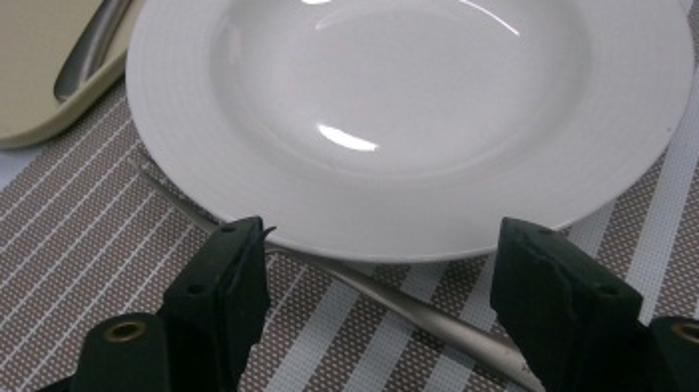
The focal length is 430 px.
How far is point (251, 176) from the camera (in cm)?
14.7
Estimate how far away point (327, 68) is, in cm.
19.9
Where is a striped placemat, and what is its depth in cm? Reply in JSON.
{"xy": [52, 259], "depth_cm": 17.4}
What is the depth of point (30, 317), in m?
0.16
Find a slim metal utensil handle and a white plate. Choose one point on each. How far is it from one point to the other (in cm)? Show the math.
Slim metal utensil handle: pixel (443, 323), depth ≈ 14.8 cm
White plate: pixel (403, 120), depth ≈ 18.4 cm
Difference in the image plane ≈ 8.0 cm
Depth difference = 18.4 − 14.8 = 3.6 cm
Total distance = √(difference in the image plane² + depth difference²) = √(8.0² + 3.6²) = 8.8 cm
